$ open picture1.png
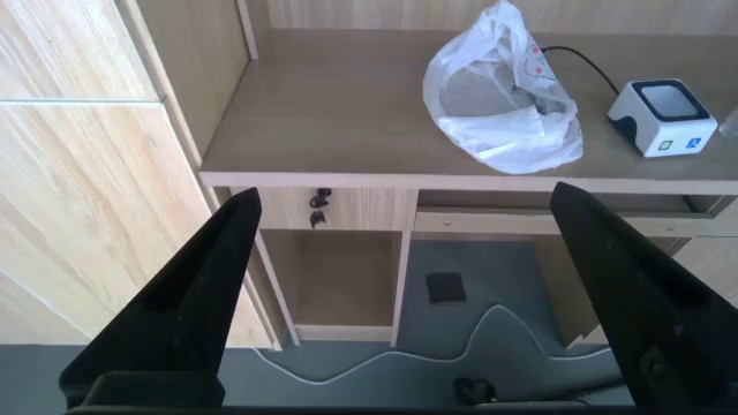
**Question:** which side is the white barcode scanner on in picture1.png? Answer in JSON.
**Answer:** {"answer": "right"}

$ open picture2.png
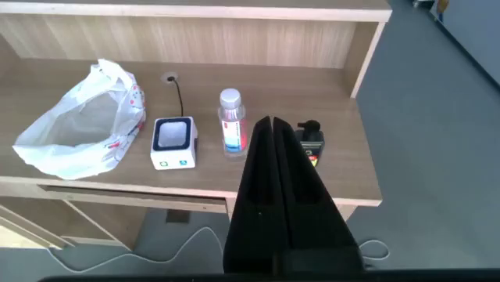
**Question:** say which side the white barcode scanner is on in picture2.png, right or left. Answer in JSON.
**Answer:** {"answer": "left"}

